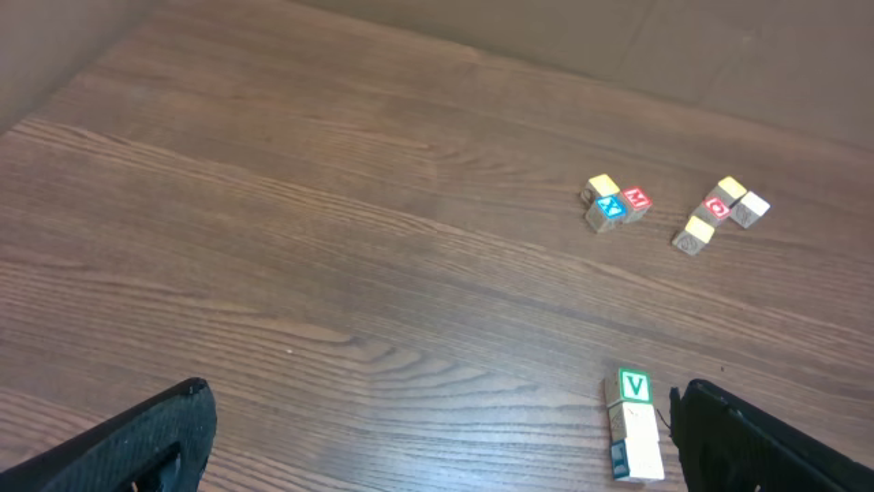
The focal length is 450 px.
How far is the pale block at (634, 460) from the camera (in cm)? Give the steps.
Physical size ≈ 3.9 cm
Opposite edges: (612, 460), (661, 460)
Apparent size = 661 - 612 = 49 px
Depth = focal length · physical size / apparent size = 450 · 3.9 / 49 = 35.8 cm
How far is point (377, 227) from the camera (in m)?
0.502
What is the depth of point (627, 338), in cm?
46.9
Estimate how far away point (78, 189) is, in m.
0.473
